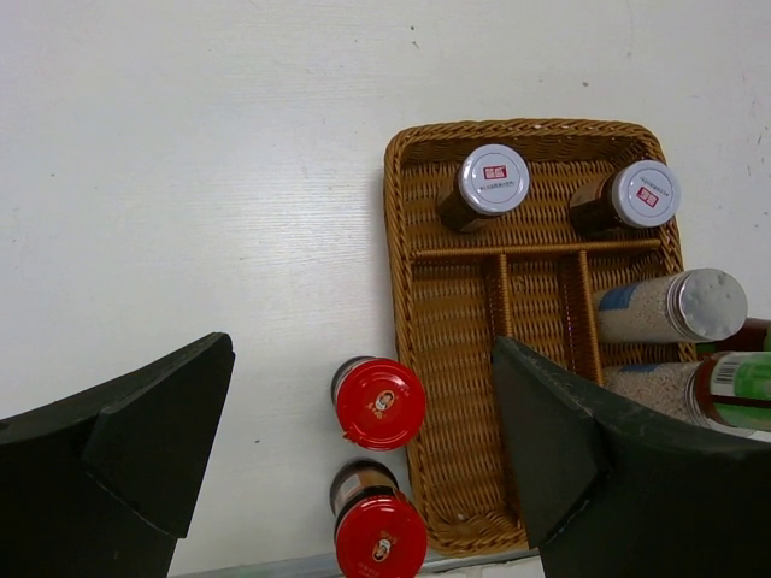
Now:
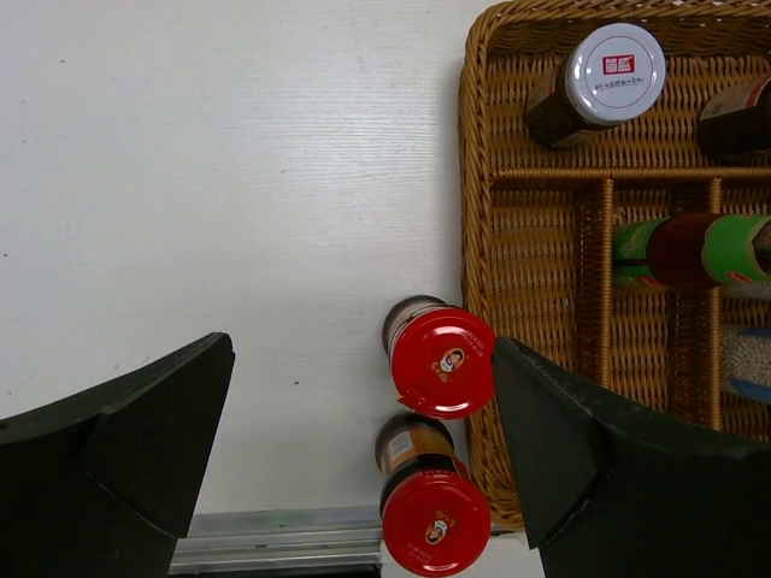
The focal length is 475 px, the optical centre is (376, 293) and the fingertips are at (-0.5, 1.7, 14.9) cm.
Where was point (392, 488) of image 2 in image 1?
[342, 516]
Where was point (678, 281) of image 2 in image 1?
[570, 332]
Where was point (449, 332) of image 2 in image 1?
[381, 378]
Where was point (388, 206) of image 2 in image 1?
[331, 284]
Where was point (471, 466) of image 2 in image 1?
[413, 498]
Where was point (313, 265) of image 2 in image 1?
[269, 336]
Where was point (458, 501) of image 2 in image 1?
[399, 521]
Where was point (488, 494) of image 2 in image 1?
[429, 525]
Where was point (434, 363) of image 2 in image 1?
[370, 403]
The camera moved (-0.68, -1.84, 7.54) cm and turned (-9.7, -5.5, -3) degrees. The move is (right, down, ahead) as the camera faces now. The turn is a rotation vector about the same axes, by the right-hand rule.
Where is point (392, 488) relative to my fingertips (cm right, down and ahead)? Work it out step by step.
In image 1: (342, 516)
Lens distortion: small
With the camera's turn undone = (342, 516) rotated by (9.7, 5.5, 3) degrees = (380, 423)
Shift in y = 423 − 488 = -65 px
Pixels from centre = 423 − 293 = 130 px
Depth = (focal length × move down − pixels from centre × move ahead) ÷ shift = (475 × (-1.84) − 130 × 7.54) ÷ (-65) = (-874 − 980.2) ÷ (-65) = -1854.2 ÷ (-65) = 28.5 cm
Right of the camera = (x − centre x) × depth ÷ focal length = (392 − 376) × 28.5 ÷ 475 = 1.0 cm
Down from the camera = (y − centre y) × depth ÷ focal length = (488 − 293) × 28.5 ÷ 475 = 11.7 cm
Offset = (right, down, depth) − fingertips = (1.0, 11.7, 28.5) − (-0.5, 1.7, 14.9) = (1.5, 10.0, 13.6) cm
Between the fingers? no
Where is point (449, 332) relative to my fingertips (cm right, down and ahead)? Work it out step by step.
In image 1: (381, 378)
Lens distortion: small
With the camera's turn undone = (381, 378) rotated by (9.7, 5.5, 3) degrees = (424, 298)
Shift in y = 298 − 332 = -34 px
Pixels from centre = 298 − 293 = 5 px
Depth = (focal length × move down − pixels from centre × move ahead) ÷ shift = (475 × (-1.84) − 5 × 7.54) ÷ (-34) = (-874 − 37.7) ÷ (-34) = -911.7 ÷ (-34) = 26.8 cm
Right of the camera = (x − centre x) × depth ÷ focal length = (449 − 376) × 26.8 ÷ 475 = 4.1 cm
Down from the camera = (y − centre y) × depth ÷ focal length = (332 − 293) × 26.8 ÷ 475 = 2.2 cm
Offset = (right, down, depth) − fingertips = (4.1, 2.2, 26.8) − (-0.5, 1.7, 14.9) = (4.6, 0.5, 11.9) cm
Between the fingers? no
